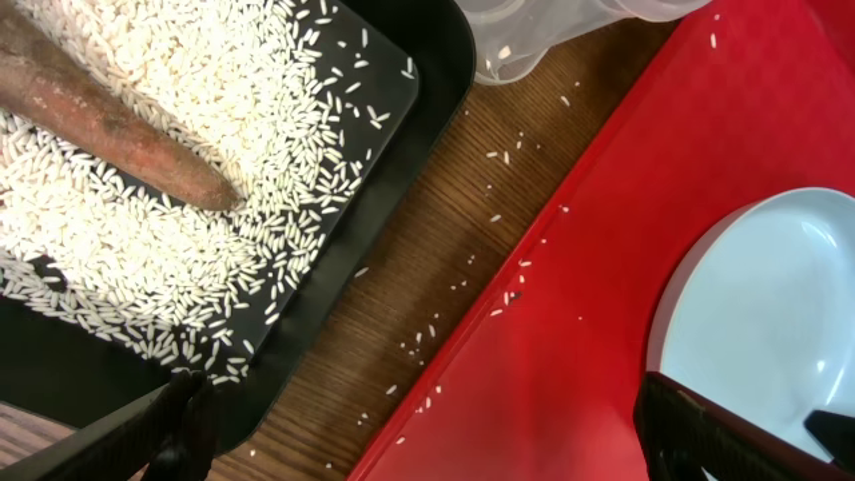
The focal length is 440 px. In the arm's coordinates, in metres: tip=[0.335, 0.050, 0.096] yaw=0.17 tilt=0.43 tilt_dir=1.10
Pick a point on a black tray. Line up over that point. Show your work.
Black tray: pixel (72, 376)
Where the gripper would land: (363, 289)
Gap right in the image ≈ -0.107 m
Gap up in the image ≈ -0.022 m
Image right, in the arm's axes = (cos(yaw), sin(yaw)) = (cos(0.17), sin(0.17)) = (0.986, 0.169)
Image up, in the arm's axes = (-sin(yaw), cos(yaw)) = (-0.169, 0.986)
Move = gap right × image right + gap up × image up = -0.107 × (0.986, 0.169) + (-0.022) × (-0.169, 0.986) = (-0.102, -0.040) m
New position = tip + move = (0.335, 0.050) + (-0.102, -0.040) = (0.233, 0.010) m
Length of the move = √((-0.102)² + (-0.040)²) = 0.110 m
Lined up before the move (within 0.02 m)? 0.110 ≥ 0.02, so no
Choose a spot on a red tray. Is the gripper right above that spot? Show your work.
Red tray: pixel (728, 131)
Where the gripper would land: (363, 289)
Gap right in the image ≈ 0.202 m
Gap up in the image ≈ 0.080 m
Image right, in the arm's axes = (cos(yaw), sin(yaw)) = (cos(0.17), sin(0.17)) = (0.986, 0.169)
Image up, in the arm's axes = (-sin(yaw), cos(yaw)) = (-0.169, 0.986)
Move = gap right × image right + gap up × image up = 0.202 × (0.986, 0.169) + 0.080 × (-0.169, 0.986) = (0.186, 0.113) m
New position = tip + move = (0.335, 0.050) + (0.186, 0.113) = (0.521, 0.163) m
Length of the move = √(0.186² + 0.113²) = 0.218 m
Lined up (within 0.02 m)? 0.218 ≥ 0.02, so no
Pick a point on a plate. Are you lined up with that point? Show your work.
Plate: pixel (752, 332)
Where the gripper would land: (363, 289)
Gap right in the image ≈ 0.239 m
Gap up in the image ≈ -0.039 m
Image right, in the arm's axes = (cos(yaw), sin(yaw)) = (cos(0.17), sin(0.17)) = (0.986, 0.169)
Image up, in the arm's axes = (-sin(yaw), cos(yaw)) = (-0.169, 0.986)
Move = gap right × image right + gap up × image up = 0.239 × (0.986, 0.169) + (-0.039) × (-0.169, 0.986) = (0.242, 0.002) m
New position = tip + move = (0.335, 0.050) + (0.242, 0.002) = (0.577, 0.052) m
Length of the move = √(0.242² + 0.002²) = 0.242 m
Lined up (within 0.02 m)? 0.242 ≥ 0.02, so no
